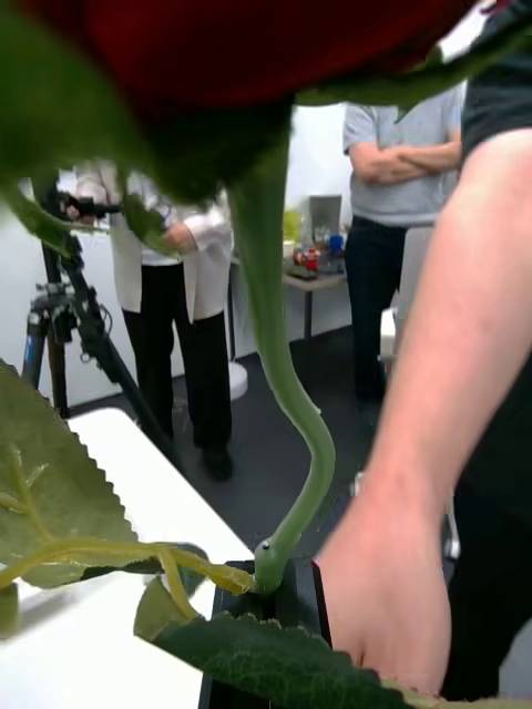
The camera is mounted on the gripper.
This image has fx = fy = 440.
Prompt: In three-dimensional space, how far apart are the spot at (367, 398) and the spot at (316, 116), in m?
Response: 1.61 metres

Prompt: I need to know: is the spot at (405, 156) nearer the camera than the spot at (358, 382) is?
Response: Yes

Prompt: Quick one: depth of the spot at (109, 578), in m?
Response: 0.58 metres

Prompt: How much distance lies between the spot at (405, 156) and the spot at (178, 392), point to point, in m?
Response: 1.62 metres

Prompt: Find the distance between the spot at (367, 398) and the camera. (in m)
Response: 2.21 metres

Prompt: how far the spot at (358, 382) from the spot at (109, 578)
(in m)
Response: 1.77 metres

